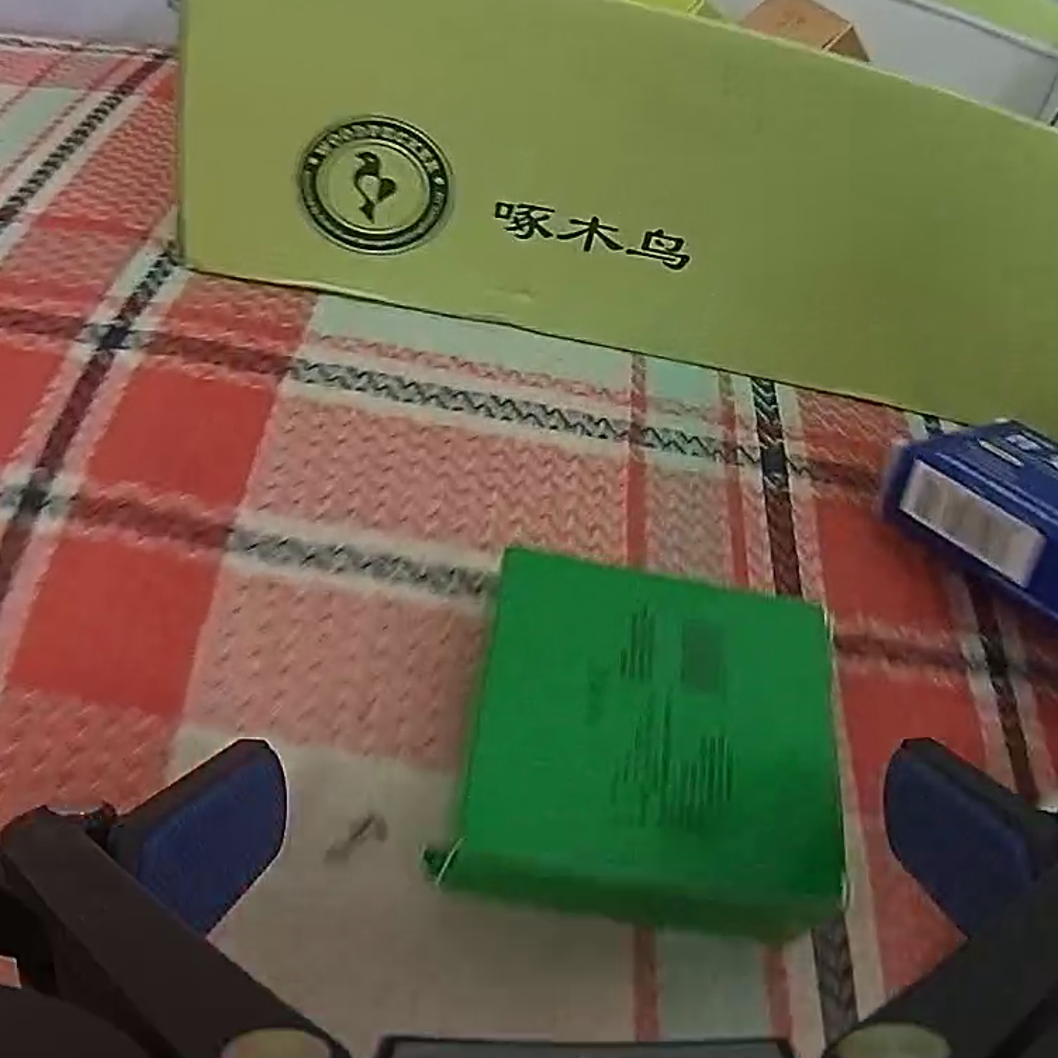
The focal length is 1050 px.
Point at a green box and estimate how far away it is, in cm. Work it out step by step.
Pixel: (653, 754)
Edge pixels: (470, 714), (840, 785)
Size in the image = sqrt((840 - 470)^2 + (785 - 714)^2) = 377 px
Physical size: about 6.1 cm
Depth = focal length * physical size / size in the image = 1050 * 6.1 / 377 = 17.0 cm
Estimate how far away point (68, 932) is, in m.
0.07
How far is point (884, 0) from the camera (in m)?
0.33
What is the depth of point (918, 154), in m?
0.21
